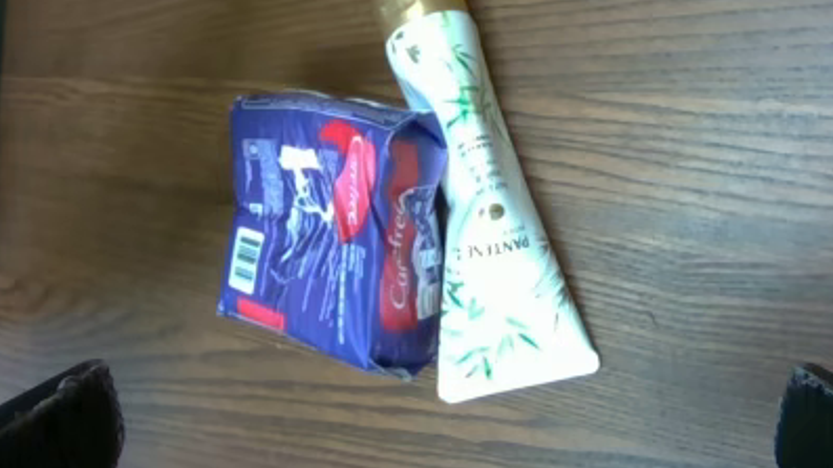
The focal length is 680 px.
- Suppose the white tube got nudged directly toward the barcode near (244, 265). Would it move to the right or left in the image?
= left
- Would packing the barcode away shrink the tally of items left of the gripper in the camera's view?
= yes
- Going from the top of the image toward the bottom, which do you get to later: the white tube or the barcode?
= the white tube
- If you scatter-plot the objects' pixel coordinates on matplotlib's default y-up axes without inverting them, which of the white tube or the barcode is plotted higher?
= the white tube
